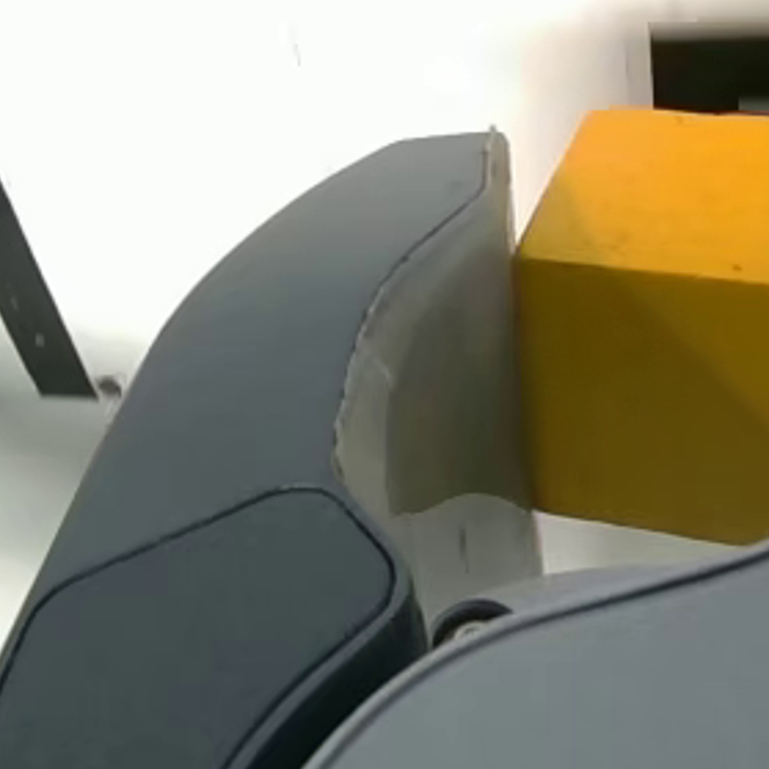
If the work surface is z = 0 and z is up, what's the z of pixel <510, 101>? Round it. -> approx. 0cm
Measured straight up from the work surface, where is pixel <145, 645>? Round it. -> approx. 18cm
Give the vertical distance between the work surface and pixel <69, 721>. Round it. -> approx. 18cm
